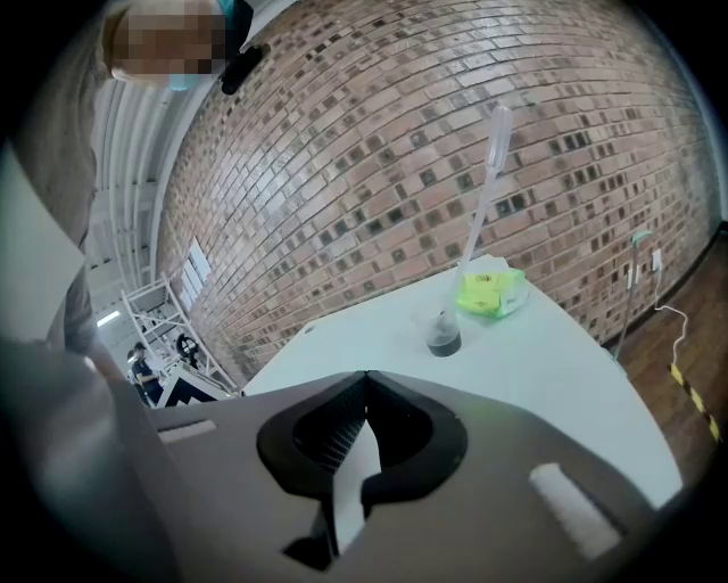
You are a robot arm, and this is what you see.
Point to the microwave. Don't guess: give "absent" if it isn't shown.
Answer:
absent
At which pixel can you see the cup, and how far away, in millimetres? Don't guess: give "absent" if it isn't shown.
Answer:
(x=443, y=335), 217 mm
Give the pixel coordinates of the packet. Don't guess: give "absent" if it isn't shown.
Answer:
(x=490, y=290)
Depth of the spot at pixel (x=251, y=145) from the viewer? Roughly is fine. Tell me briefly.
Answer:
It's roughly 544 mm from the lens.
